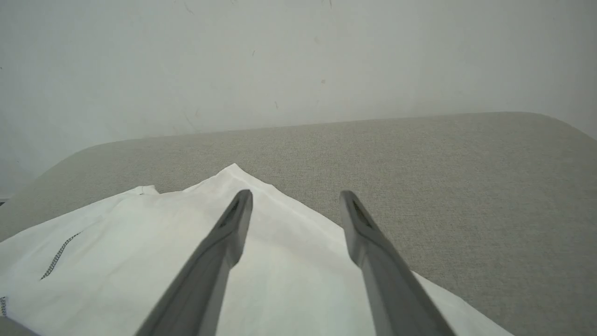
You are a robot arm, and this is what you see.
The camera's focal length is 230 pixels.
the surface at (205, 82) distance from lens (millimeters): 574
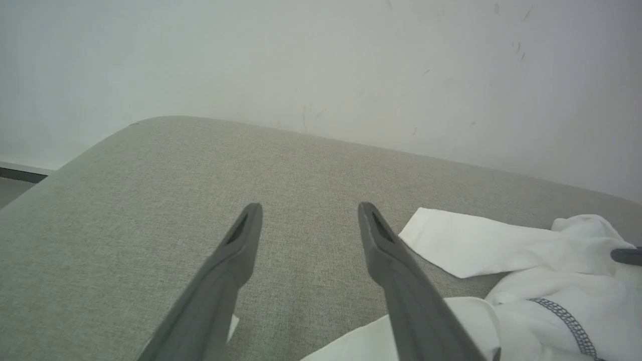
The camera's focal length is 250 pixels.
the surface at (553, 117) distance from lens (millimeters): 542
